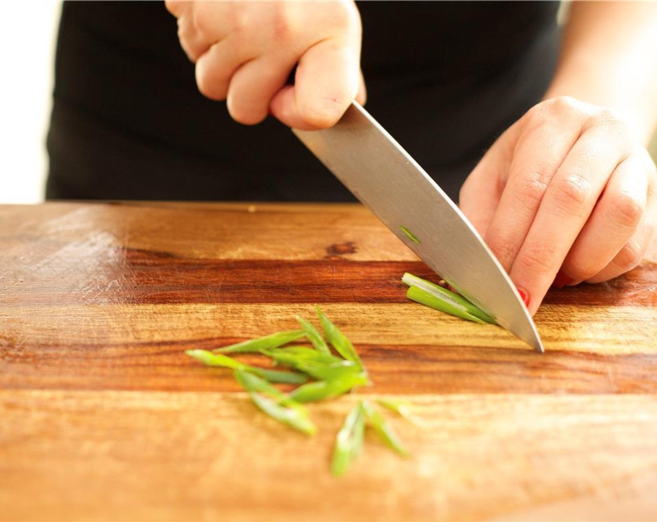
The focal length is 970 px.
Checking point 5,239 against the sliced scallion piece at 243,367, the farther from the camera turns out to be point 5,239.
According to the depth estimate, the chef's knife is 508 mm from the camera.
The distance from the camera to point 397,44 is 702 mm.
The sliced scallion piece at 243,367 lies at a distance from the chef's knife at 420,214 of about 130 mm.
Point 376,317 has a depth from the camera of 498 mm.
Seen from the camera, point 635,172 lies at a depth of 503 mm.
